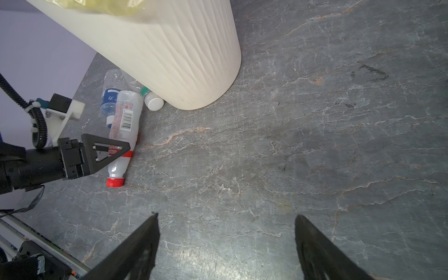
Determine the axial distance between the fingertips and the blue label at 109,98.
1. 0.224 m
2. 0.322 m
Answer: 2
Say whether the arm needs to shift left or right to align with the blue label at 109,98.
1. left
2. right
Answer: 1
